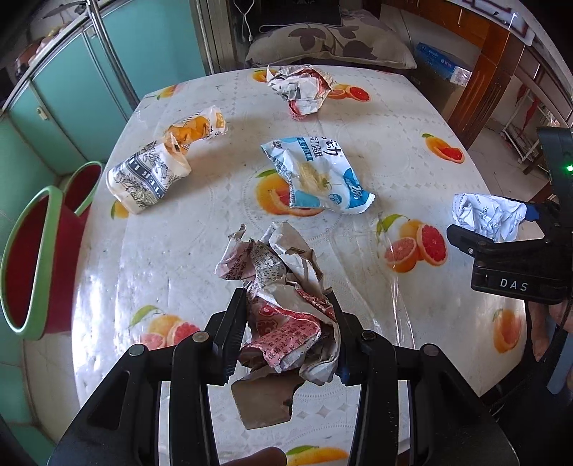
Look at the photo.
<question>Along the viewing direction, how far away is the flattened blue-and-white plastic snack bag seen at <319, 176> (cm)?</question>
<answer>19.8</answer>
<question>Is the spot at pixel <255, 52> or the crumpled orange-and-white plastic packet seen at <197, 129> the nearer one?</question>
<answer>crumpled orange-and-white plastic packet seen at <197, 129></answer>
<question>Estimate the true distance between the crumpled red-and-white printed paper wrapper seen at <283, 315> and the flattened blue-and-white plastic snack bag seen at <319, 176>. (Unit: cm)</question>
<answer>14.7</answer>
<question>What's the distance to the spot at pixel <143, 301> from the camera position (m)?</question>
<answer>0.161</answer>
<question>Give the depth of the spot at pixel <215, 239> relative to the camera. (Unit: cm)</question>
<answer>18.3</answer>
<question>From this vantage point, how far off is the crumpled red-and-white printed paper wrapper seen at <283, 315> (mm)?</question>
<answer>86</answer>
